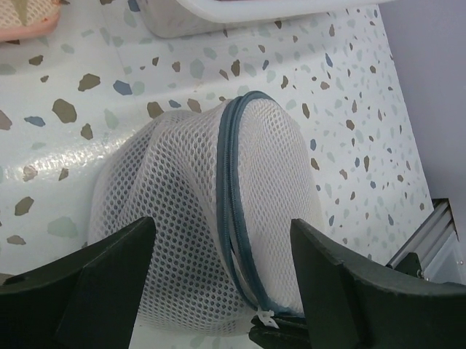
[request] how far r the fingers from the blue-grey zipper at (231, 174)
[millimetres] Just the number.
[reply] 26
